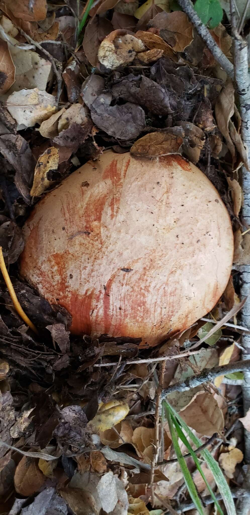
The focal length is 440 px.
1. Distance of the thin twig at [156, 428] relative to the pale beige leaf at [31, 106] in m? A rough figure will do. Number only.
0.26
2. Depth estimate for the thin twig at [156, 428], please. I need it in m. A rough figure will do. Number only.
0.34
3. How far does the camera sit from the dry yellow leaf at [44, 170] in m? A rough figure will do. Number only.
0.33
